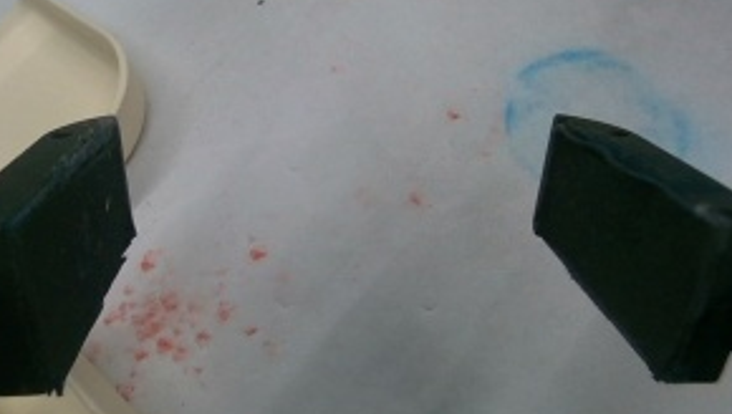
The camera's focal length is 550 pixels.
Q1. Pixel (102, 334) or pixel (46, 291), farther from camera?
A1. pixel (102, 334)

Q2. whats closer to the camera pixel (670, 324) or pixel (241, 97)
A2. pixel (670, 324)

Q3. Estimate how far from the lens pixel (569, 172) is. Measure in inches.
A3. about 3.7in

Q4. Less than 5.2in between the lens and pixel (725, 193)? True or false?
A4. true

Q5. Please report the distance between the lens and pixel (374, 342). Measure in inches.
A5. about 5.4in

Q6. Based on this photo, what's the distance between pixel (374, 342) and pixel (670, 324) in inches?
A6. about 2.9in

